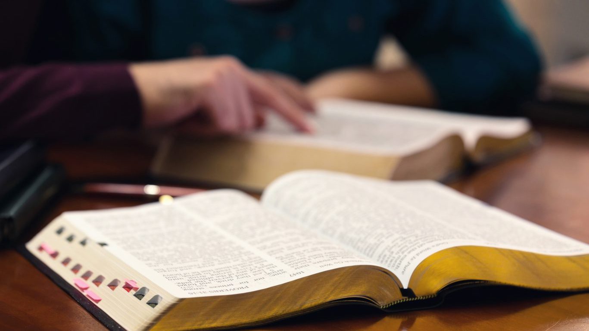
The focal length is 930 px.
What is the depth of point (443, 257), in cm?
60.5
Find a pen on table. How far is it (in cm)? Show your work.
Location: (135, 189)
Edges: (75, 189), (202, 191)
Span in the image = sqrt((202 - 75)^2 + (191 - 189)^2) = 127 px
Real span: about 10.5 cm
Distance from the camera = focal length * real span / span in the image = 930 * 10.5 / 127 = 76.9 cm
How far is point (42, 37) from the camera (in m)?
1.08
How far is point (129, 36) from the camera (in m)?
1.15
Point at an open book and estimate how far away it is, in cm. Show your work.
Location: (346, 146)
Edges: (155, 161), (532, 132)
Span in the image = sqrt((532 - 155)^2 + (161 - 132)^2) = 378 px
Real span: about 34.9 cm
Distance from the camera = focal length * real span / span in the image = 930 * 34.9 / 378 = 85.9 cm
